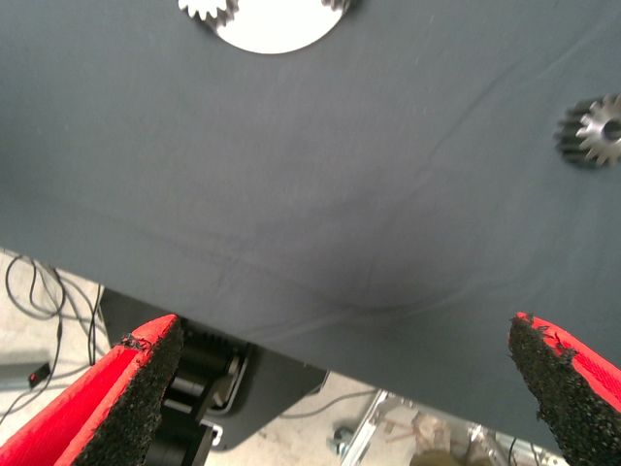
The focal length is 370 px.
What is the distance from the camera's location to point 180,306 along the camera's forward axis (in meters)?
0.328

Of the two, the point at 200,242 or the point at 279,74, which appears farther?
the point at 200,242

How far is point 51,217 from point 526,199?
40.2 centimetres

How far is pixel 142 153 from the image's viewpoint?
30.2 cm

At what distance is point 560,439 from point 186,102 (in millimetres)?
302

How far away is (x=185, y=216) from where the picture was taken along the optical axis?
313 millimetres

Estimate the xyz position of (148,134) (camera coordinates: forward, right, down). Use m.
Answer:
(0.299, -0.135, -0.075)

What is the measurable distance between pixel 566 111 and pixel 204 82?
0.291 metres

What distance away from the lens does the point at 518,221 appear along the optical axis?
318 mm

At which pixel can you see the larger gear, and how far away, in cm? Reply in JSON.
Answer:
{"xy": [594, 130], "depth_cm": 27.6}

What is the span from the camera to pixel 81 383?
6.9cm

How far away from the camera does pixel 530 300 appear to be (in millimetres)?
331

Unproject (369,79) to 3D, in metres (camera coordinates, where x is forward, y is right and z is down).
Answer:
(0.292, 0.042, -0.117)

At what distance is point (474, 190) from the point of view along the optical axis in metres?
0.312

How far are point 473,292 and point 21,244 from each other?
0.394 meters

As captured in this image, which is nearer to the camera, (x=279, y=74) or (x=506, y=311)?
(x=279, y=74)

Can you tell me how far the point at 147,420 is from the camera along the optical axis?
3.06 inches
